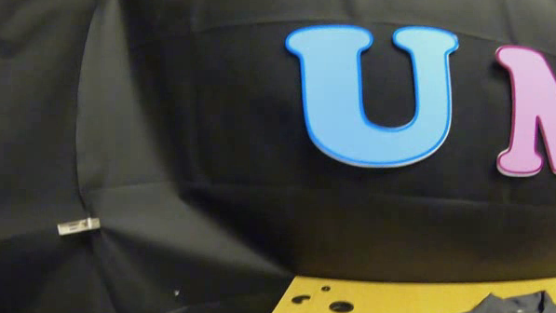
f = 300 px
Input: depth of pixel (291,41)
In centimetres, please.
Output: Approx. 54.9 centimetres
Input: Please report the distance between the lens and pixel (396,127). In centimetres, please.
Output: Approx. 53.3 centimetres
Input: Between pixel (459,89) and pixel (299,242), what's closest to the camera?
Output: Pixel (459,89)
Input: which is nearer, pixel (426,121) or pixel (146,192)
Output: Pixel (426,121)
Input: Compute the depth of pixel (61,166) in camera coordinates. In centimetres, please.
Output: Approx. 49.1 centimetres
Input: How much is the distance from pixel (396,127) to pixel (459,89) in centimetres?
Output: Approx. 16.1 centimetres
